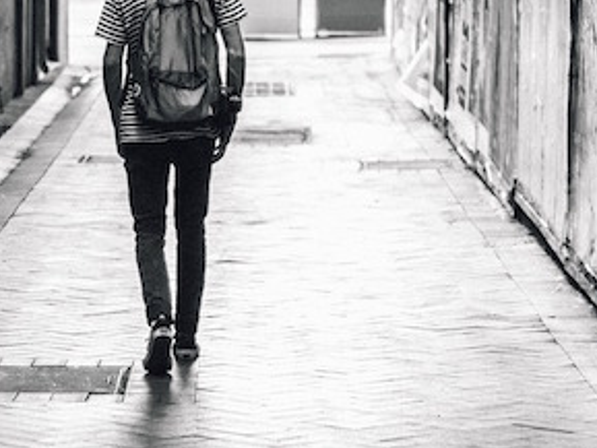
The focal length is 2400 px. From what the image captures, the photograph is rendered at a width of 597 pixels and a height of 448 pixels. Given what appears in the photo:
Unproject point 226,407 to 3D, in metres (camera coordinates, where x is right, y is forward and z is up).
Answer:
(-0.26, 8.64, -0.66)

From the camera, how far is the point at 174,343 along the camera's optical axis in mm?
9552

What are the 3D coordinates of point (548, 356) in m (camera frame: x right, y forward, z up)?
(1.01, 9.78, -0.53)

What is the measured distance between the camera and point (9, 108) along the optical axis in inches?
813

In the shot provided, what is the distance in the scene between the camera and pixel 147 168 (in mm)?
9109

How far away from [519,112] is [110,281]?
3.17 meters

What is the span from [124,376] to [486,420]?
148 cm

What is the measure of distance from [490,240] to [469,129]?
135 inches

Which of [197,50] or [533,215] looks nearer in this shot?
[197,50]

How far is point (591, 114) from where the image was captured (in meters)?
10.9

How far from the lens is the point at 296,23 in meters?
30.8

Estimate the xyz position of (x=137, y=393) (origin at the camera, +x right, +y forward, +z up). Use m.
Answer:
(-0.59, 8.86, -0.62)

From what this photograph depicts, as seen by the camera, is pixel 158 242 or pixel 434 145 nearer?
pixel 158 242

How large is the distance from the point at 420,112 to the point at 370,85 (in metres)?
3.01

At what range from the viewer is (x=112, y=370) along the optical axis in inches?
365

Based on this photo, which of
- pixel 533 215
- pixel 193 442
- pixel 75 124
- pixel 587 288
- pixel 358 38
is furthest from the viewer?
pixel 358 38

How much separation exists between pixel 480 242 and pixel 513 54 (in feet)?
5.08

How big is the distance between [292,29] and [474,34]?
48.5 ft

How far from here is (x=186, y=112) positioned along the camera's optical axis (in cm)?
897

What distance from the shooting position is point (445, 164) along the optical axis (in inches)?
660

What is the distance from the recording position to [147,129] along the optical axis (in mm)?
9027

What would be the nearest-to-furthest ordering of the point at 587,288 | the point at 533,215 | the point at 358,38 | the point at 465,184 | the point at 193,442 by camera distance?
the point at 193,442 < the point at 587,288 < the point at 533,215 < the point at 465,184 < the point at 358,38

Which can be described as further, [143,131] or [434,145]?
[434,145]
